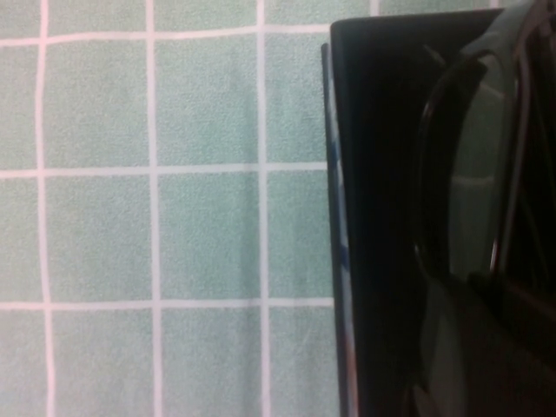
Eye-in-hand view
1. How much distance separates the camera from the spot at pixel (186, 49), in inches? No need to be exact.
The camera is 9 in from the spot at pixel (186, 49).
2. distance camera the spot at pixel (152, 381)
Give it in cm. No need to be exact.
About 22 cm from the camera.
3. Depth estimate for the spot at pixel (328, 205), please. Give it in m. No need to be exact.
0.22 m, roughly.
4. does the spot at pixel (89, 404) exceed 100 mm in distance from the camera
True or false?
true
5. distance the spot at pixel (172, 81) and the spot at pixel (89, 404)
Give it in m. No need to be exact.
It's about 0.14 m.
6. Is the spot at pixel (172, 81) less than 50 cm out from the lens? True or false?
true
